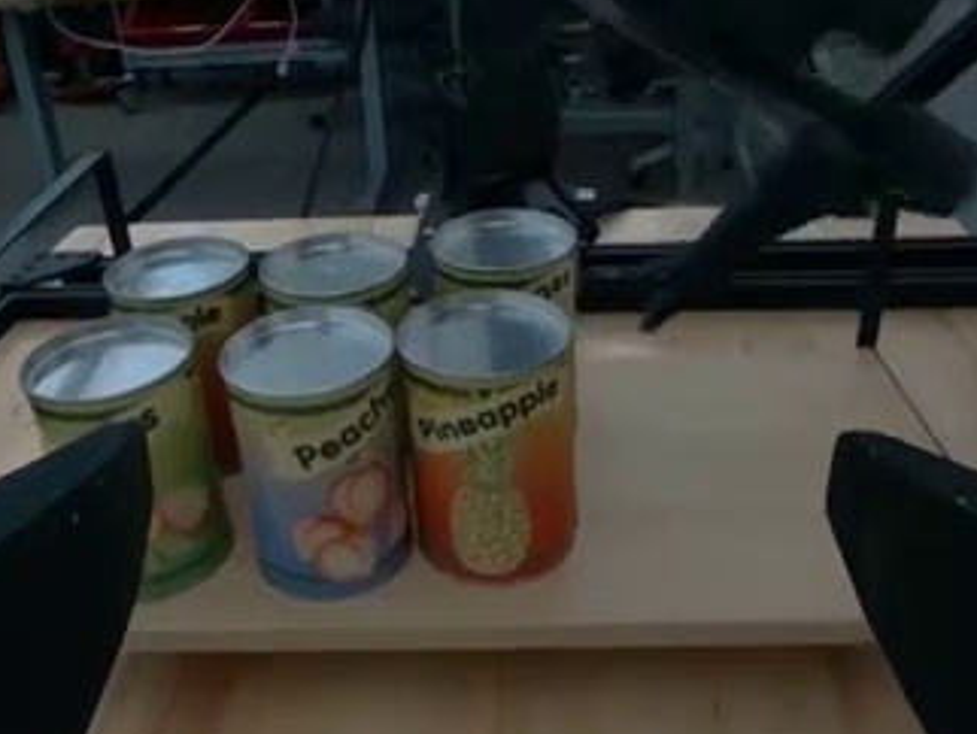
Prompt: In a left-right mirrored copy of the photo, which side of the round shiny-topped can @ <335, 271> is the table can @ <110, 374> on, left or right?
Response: Right.

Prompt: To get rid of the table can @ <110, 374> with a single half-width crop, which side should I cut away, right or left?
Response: Left.

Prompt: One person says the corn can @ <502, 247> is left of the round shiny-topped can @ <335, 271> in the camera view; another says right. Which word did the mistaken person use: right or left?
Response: Left.

